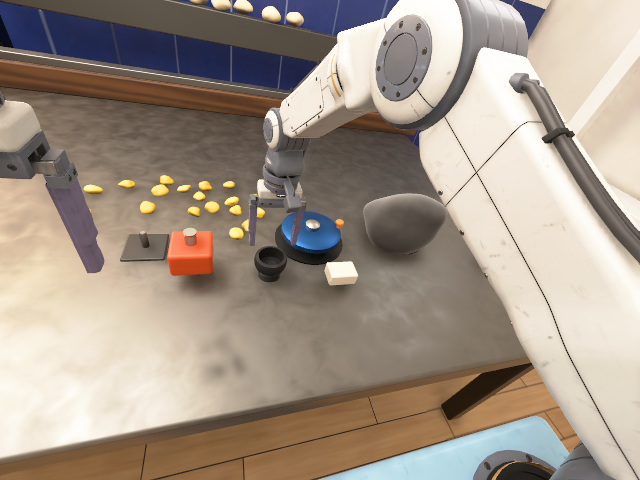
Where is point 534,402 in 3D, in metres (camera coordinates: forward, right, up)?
(1.472, 1.104, -0.836)

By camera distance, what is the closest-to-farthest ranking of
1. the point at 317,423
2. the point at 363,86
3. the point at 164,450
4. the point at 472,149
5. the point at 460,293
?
the point at 472,149, the point at 363,86, the point at 460,293, the point at 164,450, the point at 317,423

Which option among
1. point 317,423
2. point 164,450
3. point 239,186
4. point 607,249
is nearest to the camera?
point 607,249

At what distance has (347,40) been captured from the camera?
0.27m

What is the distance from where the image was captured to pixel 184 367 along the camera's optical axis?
50.5cm

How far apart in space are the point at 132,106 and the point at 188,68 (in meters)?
0.52

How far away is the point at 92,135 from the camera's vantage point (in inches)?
39.75

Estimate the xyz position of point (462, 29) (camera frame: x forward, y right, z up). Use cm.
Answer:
(17.2, 8.6, 12.7)

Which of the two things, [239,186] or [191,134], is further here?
[191,134]

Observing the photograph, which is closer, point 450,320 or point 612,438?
point 612,438

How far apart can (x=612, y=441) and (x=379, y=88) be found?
25.7 cm

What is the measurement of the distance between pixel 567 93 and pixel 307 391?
7.590 feet

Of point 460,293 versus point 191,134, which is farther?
point 191,134

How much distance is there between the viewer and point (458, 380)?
4.844 ft

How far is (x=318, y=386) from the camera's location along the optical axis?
0.53 m

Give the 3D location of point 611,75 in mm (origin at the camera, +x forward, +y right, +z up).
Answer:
(1356, 1382, 780)

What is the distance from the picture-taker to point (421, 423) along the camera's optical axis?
4.207 ft

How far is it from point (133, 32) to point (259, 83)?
0.65 m

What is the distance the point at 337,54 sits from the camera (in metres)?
0.29

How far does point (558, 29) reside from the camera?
1.81 meters

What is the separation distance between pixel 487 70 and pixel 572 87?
2.28 m

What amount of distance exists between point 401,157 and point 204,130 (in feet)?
3.07

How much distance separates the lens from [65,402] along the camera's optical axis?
434 millimetres
